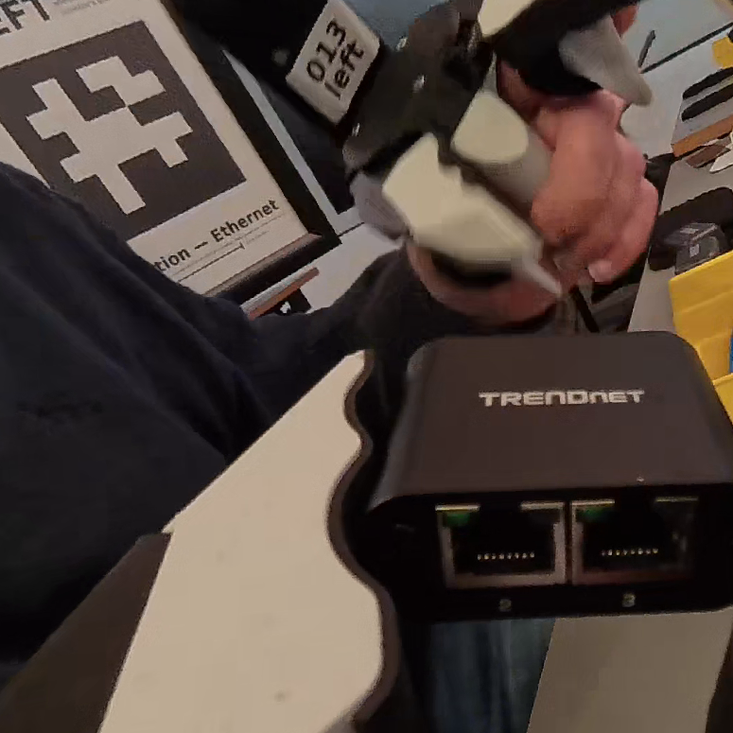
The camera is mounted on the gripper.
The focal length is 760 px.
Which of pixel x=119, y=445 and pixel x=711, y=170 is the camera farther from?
The farther one is pixel x=711, y=170.
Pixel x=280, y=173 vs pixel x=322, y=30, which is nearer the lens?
The nearer one is pixel x=322, y=30.
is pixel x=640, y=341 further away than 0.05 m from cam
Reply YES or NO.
YES.
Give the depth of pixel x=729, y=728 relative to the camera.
0.067 m, roughly.
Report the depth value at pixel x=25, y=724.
0.076 m from the camera.
